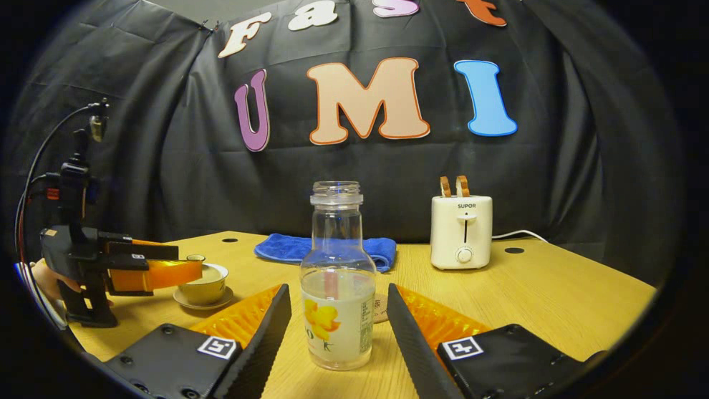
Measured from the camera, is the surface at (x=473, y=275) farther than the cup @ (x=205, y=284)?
Yes
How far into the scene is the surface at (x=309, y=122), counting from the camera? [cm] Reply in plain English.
The camera is separated from the surface at (x=309, y=122) by 70.8 cm.
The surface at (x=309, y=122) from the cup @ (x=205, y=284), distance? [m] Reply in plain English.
The estimated distance from the cup @ (x=205, y=284) to the surface at (x=309, y=122) is 0.630 m.
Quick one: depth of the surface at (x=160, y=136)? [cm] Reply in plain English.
Looking through the camera, the surface at (x=160, y=136) is about 90.9 cm away.
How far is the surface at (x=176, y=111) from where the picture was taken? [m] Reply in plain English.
From where the picture was taken, the surface at (x=176, y=111) is about 0.934 m away.
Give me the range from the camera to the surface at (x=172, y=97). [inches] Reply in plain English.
The distance from the camera to the surface at (x=172, y=97) is 35.1 in.
